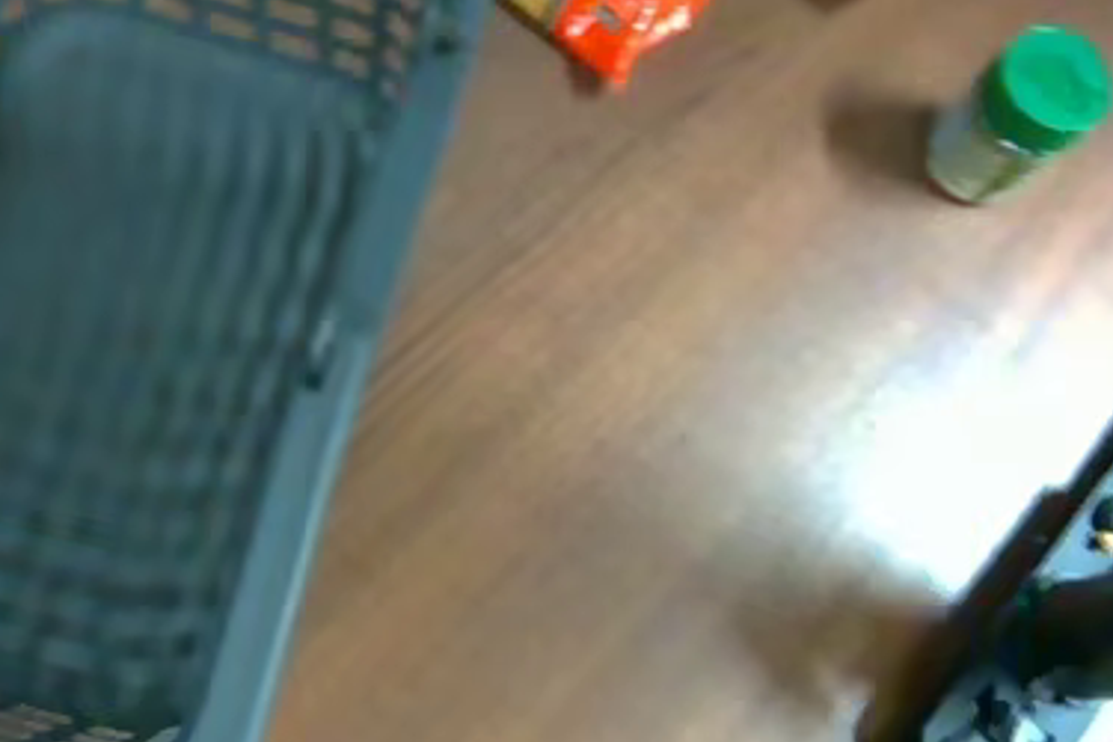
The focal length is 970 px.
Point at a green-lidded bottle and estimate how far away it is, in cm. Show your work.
Pixel: (1040, 102)
Endpoints: (984, 74), (1049, 158)
Span in pixels = sqrt((1049 - 984)^2 + (158 - 74)^2) = 106 px
Real span ≈ 5.9 cm
Depth = focal length * real span / span in pixels = 970 * 5.9 / 106 = 54.0 cm
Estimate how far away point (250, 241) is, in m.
0.51
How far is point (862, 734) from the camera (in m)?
0.52
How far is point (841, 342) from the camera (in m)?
0.57
